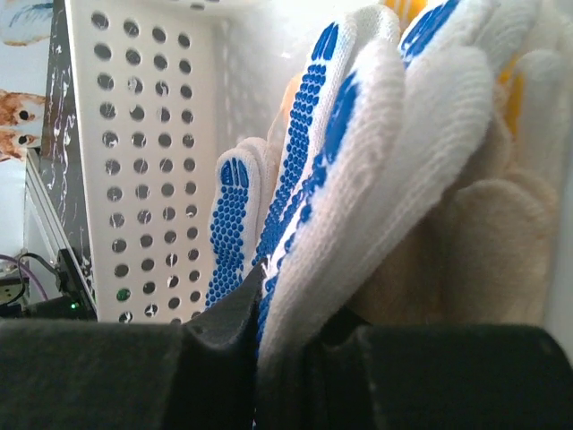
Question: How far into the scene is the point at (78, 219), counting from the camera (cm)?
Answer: The camera is 46.8 cm from the point at (78, 219).

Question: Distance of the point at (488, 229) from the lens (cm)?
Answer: 10.5 cm or so.

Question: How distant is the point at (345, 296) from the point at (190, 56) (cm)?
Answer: They're about 18.9 cm apart.

